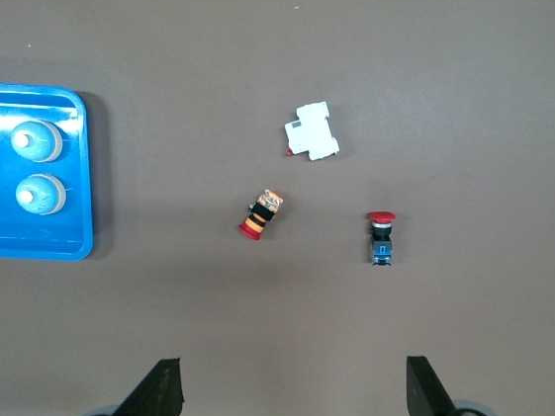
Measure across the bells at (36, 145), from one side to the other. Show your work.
Actual span ≈ 6.0 cm
Edges: (36, 121), (36, 161)
Apparent span = 161 - 121 = 40 px
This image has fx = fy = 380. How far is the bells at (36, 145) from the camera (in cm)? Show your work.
Depth = focal length × actual span / apparent span = 380 × 6.0 / 40 = 57.0 cm
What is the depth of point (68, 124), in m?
0.589
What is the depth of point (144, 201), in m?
0.610
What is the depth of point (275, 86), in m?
0.572
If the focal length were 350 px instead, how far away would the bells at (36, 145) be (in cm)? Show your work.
Depth = focal length × actual span / apparent span = 350 × 6.0 / 40 = 52.5 cm
